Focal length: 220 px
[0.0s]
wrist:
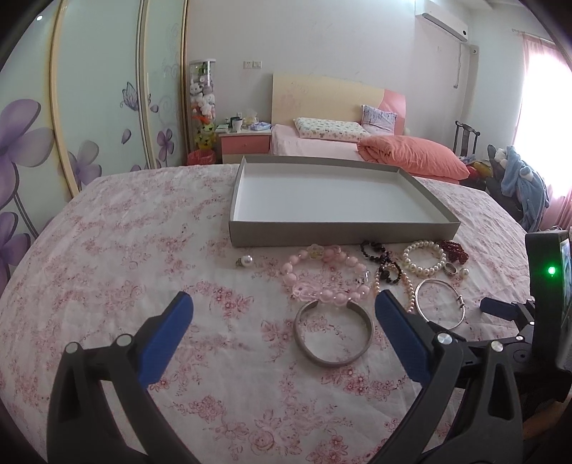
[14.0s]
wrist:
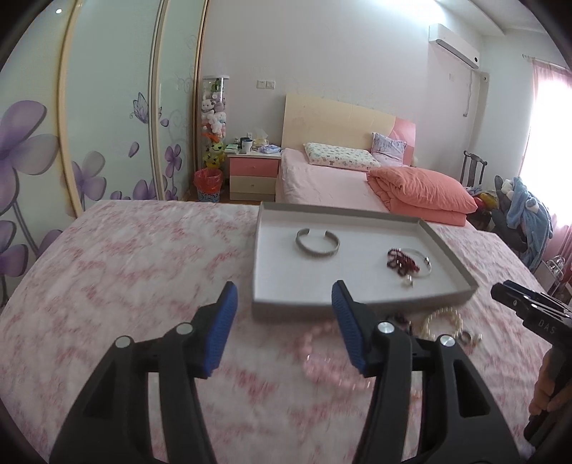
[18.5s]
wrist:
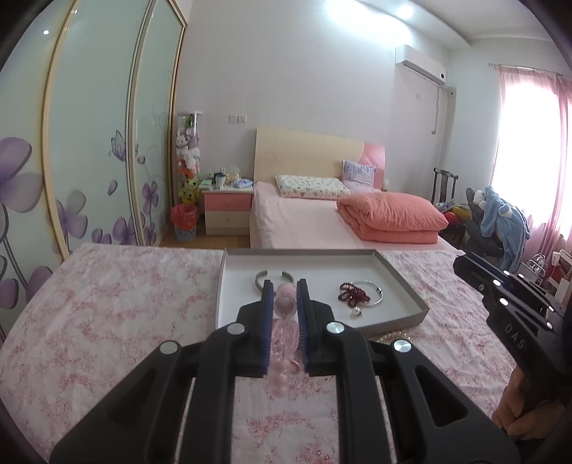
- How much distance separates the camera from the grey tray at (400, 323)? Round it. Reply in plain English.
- 28 cm, roughly.
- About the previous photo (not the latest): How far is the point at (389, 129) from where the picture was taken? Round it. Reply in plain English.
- 201 cm from the camera.
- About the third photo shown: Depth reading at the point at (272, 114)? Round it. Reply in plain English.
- Around 202 cm.
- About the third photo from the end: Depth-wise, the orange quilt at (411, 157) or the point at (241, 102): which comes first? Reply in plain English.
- The orange quilt at (411, 157) is nearer the lens.
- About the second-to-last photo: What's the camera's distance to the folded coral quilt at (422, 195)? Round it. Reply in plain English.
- Close to 109 cm.
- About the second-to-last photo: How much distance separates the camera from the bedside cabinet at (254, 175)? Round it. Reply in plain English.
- I'd estimate 193 cm.
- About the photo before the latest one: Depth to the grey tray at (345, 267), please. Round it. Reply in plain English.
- Its depth is about 30 cm.
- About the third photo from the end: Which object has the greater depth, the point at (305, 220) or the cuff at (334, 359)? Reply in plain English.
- The point at (305, 220) sits farther back.
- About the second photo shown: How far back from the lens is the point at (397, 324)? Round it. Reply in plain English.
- That's 22 cm.
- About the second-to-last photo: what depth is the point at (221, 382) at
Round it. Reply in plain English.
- It's roughly 15 cm from the lens.
